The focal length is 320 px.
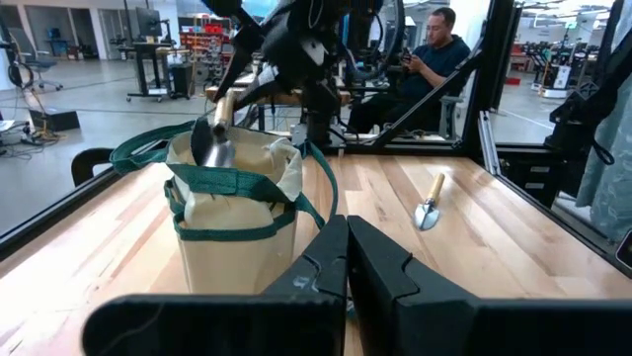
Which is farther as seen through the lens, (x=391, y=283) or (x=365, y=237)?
(x=365, y=237)

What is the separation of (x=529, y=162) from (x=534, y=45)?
391.0 centimetres

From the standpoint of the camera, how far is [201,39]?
3.92 meters

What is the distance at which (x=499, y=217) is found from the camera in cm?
51.8

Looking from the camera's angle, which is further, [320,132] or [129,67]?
[129,67]

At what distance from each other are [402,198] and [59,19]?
5.46 m

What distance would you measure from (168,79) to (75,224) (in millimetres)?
3944

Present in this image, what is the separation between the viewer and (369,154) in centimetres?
77.1

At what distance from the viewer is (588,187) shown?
66.7 cm

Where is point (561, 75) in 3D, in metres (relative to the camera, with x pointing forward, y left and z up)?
(3.556, -2.731, 1.184)

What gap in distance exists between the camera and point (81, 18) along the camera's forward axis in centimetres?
419.9

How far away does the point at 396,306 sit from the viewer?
5.8 centimetres

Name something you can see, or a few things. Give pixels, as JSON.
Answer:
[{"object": "wooden-handled trowel", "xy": [212, 138]}]

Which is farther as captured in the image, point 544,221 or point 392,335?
point 544,221

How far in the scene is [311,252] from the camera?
76 millimetres

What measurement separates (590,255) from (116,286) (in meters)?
0.60

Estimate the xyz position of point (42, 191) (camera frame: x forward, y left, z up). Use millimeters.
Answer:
(2057, 1794, -67)

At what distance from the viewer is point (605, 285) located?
379 millimetres
